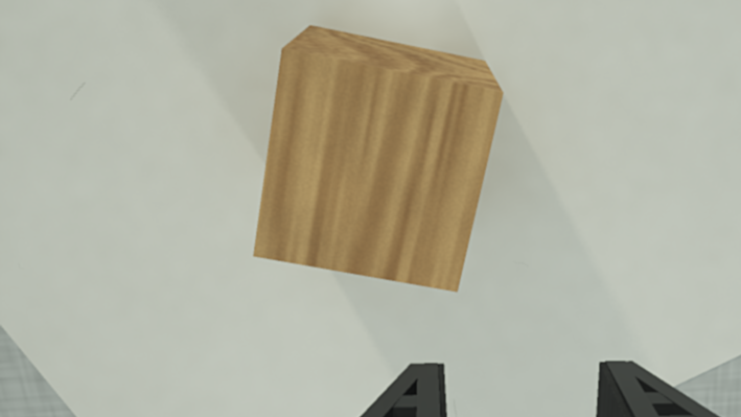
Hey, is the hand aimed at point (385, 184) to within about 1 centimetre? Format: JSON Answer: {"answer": false}
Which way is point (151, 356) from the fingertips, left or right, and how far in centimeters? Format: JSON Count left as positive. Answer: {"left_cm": 11.6}
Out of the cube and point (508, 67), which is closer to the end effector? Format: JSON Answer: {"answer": "cube"}
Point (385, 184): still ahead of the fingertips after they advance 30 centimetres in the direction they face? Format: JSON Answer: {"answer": false}
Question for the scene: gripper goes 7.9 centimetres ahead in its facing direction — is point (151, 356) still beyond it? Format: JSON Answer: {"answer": true}
